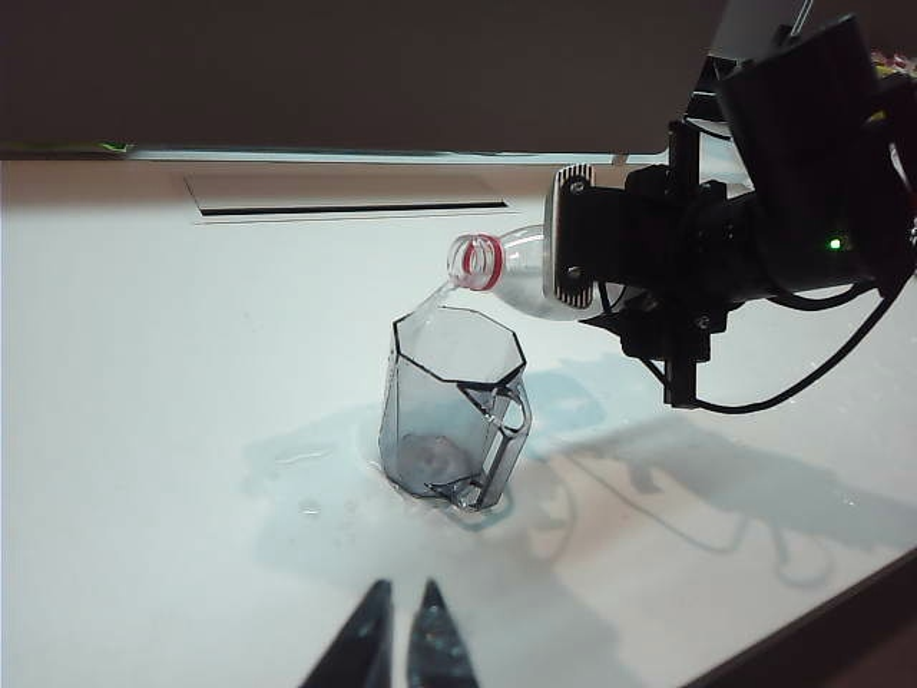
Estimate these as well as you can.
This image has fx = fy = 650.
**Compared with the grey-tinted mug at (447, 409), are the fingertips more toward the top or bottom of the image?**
Bottom.

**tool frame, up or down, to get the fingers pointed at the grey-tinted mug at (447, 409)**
Down.

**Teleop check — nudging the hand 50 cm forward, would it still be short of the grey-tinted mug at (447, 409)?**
No.

